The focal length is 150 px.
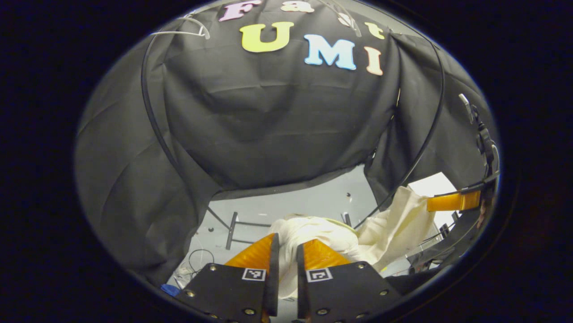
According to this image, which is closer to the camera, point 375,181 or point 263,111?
point 263,111

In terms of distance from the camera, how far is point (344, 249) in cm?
13.6

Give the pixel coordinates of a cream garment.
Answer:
(380,229)

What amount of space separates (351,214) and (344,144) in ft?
2.31

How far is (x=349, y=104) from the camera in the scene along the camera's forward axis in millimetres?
869

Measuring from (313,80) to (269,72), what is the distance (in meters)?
0.26

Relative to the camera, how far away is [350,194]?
126.7 centimetres

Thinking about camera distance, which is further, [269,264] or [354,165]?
[354,165]

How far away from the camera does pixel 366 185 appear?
4.342 ft

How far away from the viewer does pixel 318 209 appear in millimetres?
1173

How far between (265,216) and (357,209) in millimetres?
834

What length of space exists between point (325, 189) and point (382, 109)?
100.5cm

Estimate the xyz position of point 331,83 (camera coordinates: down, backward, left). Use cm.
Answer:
(-57.4, -73.9, -29.3)

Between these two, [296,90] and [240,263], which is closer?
[240,263]

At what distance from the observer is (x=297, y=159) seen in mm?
1150

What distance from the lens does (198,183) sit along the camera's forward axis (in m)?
1.02

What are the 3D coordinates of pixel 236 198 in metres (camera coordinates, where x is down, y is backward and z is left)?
(0.388, -1.299, 0.478)

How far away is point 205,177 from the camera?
1099mm

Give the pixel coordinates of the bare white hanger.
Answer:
(183, 31)
